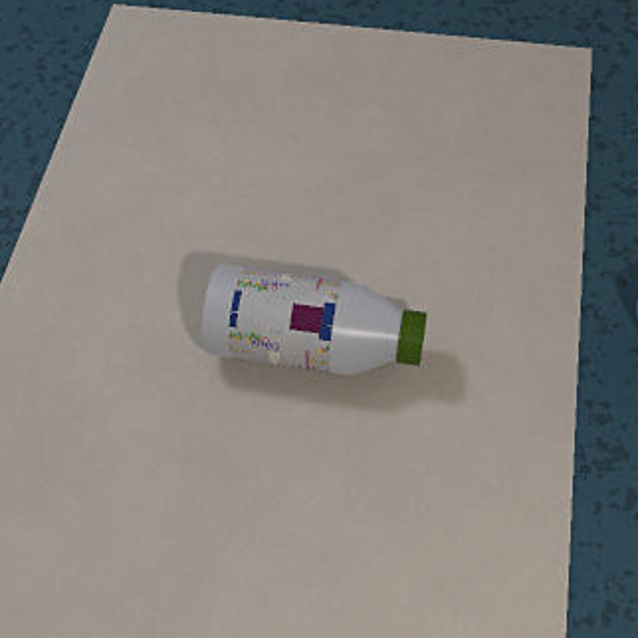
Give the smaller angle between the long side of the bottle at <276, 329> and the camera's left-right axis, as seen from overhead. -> 11 deg.
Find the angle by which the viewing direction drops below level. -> 59 deg.
